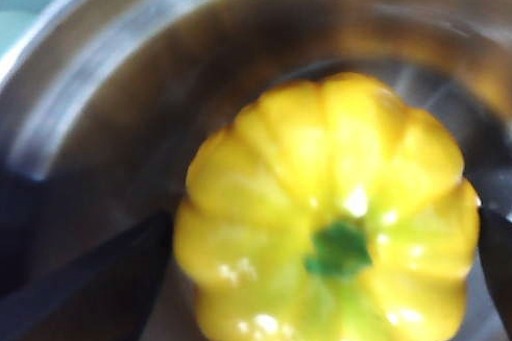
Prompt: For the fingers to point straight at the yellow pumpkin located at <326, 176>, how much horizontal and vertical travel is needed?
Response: Left: 0.0 inches and up: 0.9 inches.

